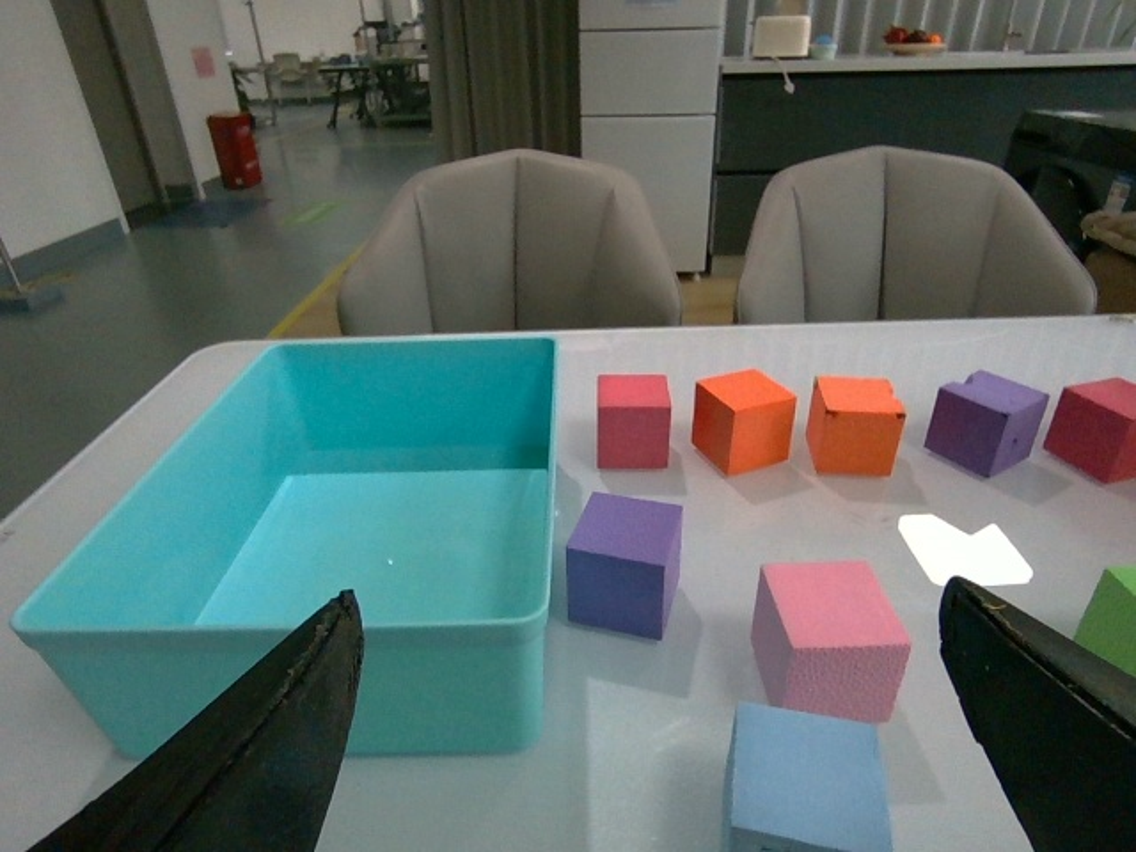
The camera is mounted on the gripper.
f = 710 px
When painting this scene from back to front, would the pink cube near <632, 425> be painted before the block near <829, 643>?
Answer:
Yes.
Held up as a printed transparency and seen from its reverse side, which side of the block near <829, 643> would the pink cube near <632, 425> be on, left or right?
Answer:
Right.
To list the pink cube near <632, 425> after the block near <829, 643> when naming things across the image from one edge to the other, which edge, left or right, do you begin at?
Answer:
Right.
